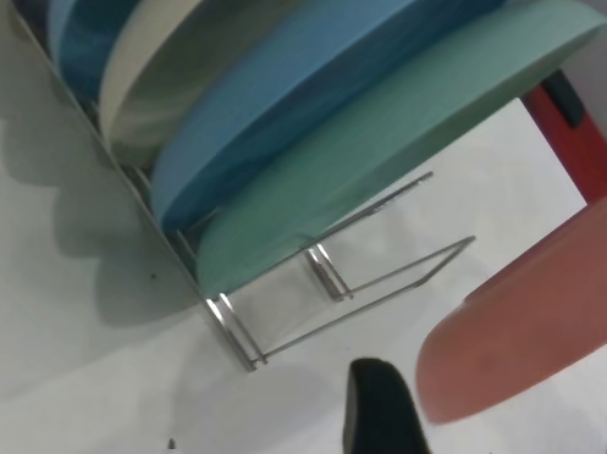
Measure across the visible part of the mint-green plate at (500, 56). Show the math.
Real size: about 17.0 cm
Edges: (198, 265), (574, 2)
Size in pixels = sqrt((574 - 198)^2 + (265 - 2)^2) = 459 px
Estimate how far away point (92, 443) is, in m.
0.308
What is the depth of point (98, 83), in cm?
32.7
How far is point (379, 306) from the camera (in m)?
0.454
